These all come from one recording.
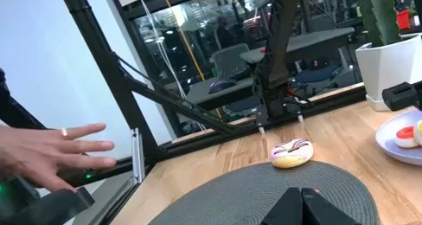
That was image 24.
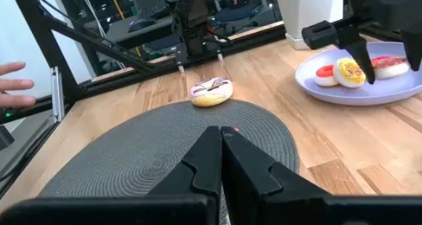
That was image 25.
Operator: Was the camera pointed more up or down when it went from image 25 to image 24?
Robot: up
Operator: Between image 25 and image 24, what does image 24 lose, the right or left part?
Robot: right
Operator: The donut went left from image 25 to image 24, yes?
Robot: no
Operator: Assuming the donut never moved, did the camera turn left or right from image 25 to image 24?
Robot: left
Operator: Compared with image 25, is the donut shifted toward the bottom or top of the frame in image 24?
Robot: bottom
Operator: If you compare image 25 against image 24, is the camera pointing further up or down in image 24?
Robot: up
